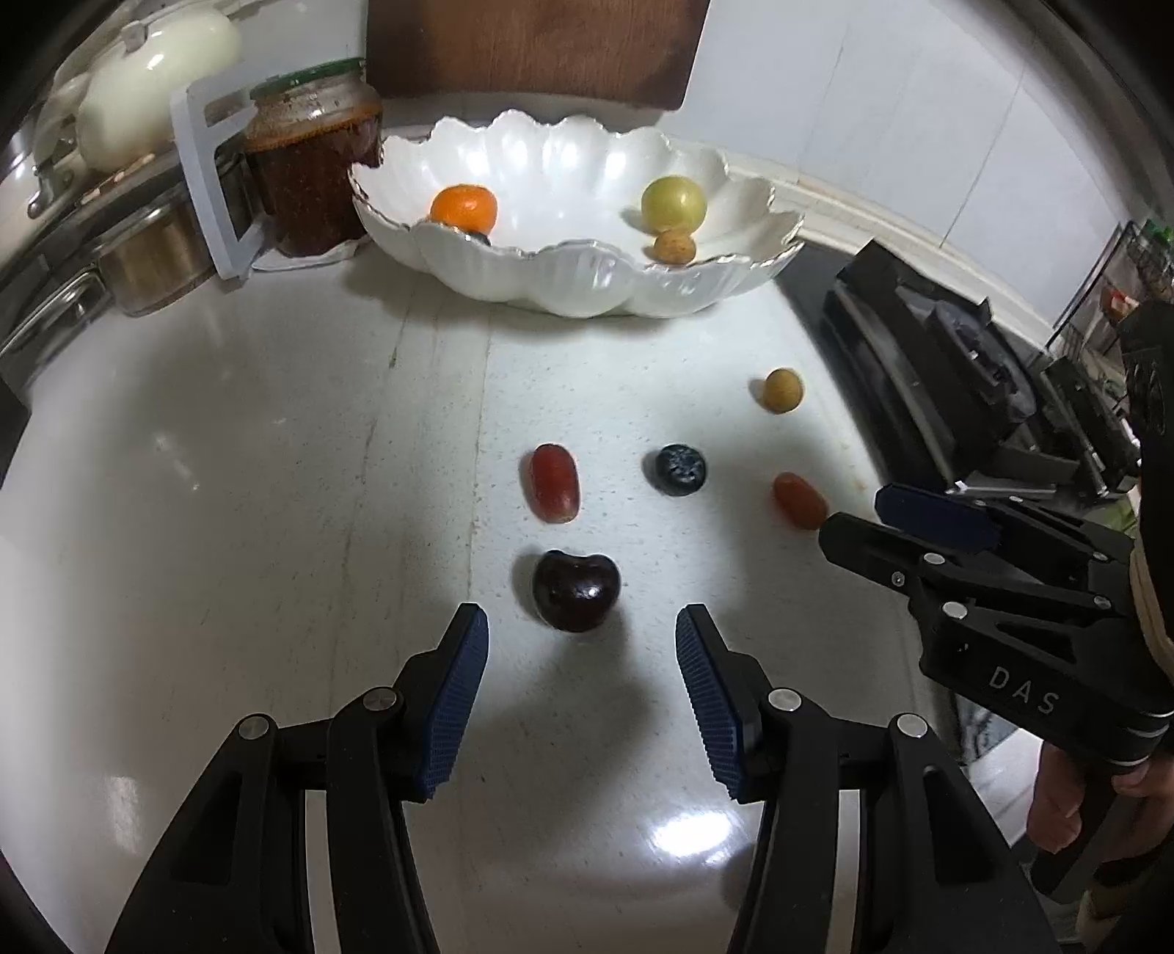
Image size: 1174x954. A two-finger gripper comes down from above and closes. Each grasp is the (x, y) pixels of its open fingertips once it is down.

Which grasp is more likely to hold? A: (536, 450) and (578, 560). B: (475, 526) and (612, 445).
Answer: B

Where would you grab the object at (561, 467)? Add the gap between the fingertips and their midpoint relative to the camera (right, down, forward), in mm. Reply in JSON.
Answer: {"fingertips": [[502, 493], [605, 490]], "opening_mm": 40, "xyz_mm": [-10, -2, 174]}

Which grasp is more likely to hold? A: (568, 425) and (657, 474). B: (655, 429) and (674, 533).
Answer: B

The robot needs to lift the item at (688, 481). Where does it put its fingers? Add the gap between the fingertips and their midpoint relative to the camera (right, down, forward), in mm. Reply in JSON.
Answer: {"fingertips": [[631, 452], [722, 503]], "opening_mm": 44, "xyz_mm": [40, -8, 185]}

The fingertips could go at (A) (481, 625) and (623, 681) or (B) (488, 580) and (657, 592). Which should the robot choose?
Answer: B

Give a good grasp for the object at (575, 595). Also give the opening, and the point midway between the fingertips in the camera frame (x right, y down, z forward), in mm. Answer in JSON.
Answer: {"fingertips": [[502, 575], [640, 624]], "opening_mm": 50, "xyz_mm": [-4, 35, 151]}

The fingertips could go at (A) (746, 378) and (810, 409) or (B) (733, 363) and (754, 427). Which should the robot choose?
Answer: A

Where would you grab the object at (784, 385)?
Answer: [[766, 360], [792, 442]]

